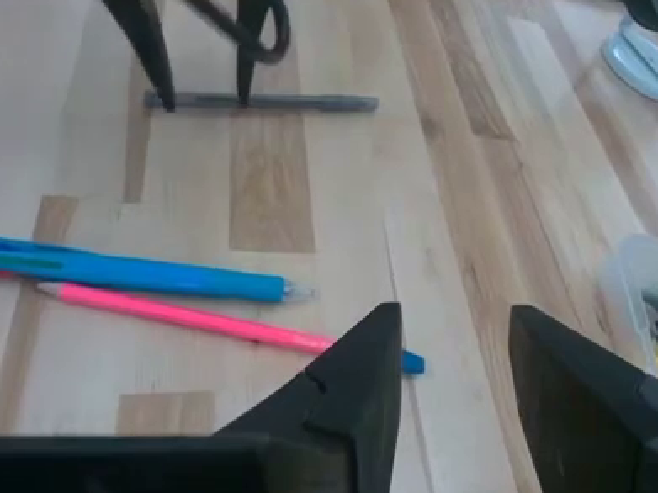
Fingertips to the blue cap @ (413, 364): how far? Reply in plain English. The gap between the jaw tips and the blue cap @ (413, 364) is about 6.8 in.
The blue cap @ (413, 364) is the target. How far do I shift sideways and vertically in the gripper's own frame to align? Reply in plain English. To line the gripper up with the blue cap @ (413, 364) in its own frame, it should move 0.3 in to the left and 4.1 in down.
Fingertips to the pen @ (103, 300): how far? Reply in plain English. The gap between the jaw tips and the pen @ (103, 300) is about 7.7 in.
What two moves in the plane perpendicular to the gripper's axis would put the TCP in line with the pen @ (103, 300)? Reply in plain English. To line the gripper up with the pen @ (103, 300) in its own frame, it should move 5.7 in to the left and 2.2 in down.
